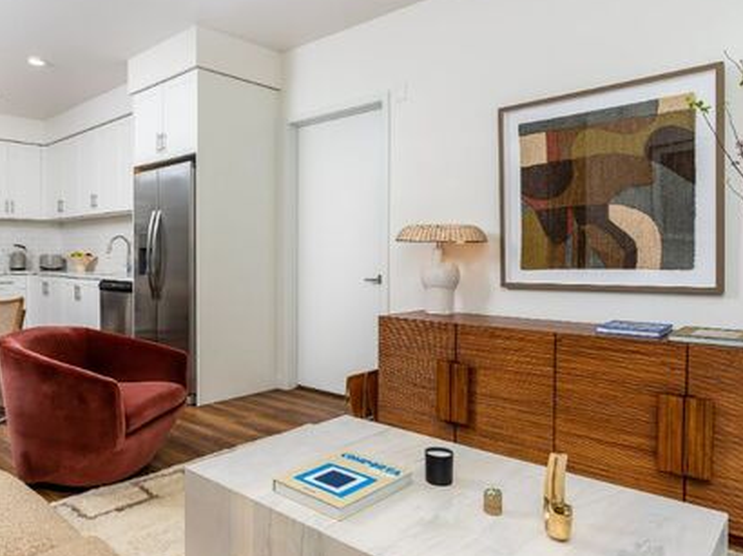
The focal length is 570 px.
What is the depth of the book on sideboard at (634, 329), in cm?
242.3
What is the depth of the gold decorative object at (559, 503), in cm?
127.0
